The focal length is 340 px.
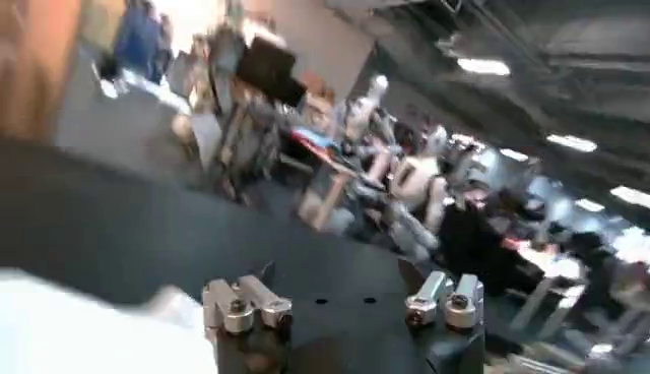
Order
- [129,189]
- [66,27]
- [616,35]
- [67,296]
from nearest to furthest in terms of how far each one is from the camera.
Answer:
[67,296] → [129,189] → [66,27] → [616,35]

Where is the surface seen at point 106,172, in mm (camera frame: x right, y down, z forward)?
(-328, -23, 504)

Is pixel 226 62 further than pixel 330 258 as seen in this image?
Yes

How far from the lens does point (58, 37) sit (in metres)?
0.830

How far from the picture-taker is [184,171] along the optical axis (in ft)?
9.719

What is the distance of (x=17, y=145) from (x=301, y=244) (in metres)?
0.437

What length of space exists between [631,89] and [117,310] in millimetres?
5206

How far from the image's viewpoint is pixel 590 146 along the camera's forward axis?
4.598 m

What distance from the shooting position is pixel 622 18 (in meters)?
3.321

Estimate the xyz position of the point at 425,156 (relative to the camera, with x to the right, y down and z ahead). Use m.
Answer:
(0.694, -0.212, 2.267)

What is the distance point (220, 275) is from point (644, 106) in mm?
5081

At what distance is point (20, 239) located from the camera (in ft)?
1.026

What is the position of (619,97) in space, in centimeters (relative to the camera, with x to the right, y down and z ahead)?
(349.6, -106.5, 392.8)

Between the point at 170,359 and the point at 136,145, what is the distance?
3.177 meters

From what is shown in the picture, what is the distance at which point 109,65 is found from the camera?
14.626 ft

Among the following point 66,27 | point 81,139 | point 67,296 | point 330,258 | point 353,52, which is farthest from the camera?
point 353,52

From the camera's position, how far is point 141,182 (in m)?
0.527

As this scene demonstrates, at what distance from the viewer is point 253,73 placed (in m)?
2.241

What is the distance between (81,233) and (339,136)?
3278 mm

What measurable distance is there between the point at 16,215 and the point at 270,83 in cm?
203.0

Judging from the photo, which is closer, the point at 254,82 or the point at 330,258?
the point at 330,258

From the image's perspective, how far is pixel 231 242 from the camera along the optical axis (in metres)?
0.494
